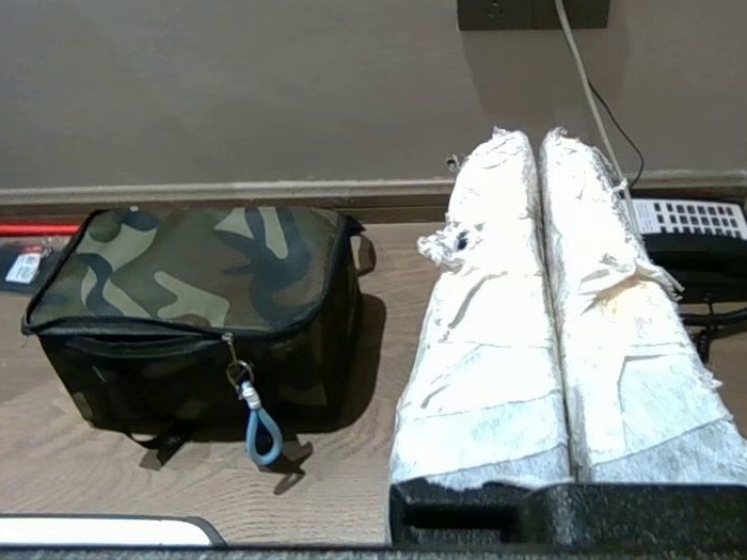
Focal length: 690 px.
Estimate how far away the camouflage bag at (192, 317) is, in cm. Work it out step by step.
Actual span ≈ 25.1 cm
Endpoints: (192, 208), (192, 428)
Span in the image = 428 - 208 = 220 px
Distance from the camera = focal length · actual span / span in the image = 690 · 25.1 / 220 = 78.7 cm
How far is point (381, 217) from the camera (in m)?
1.024
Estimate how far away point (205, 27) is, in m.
0.817
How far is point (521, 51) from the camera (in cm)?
83.9
